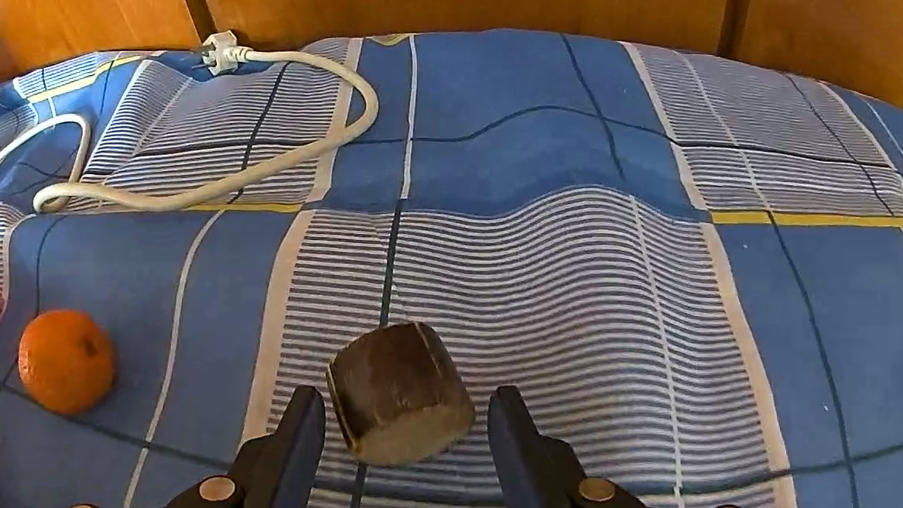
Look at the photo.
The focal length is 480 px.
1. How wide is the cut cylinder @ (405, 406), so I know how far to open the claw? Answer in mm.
32 millimeters
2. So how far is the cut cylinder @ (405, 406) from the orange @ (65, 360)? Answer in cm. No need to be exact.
12 centimeters
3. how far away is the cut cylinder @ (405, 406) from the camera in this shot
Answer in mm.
109 millimeters
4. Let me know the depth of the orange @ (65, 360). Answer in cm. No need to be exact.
13 centimeters
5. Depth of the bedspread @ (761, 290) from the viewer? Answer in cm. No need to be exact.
14 centimeters
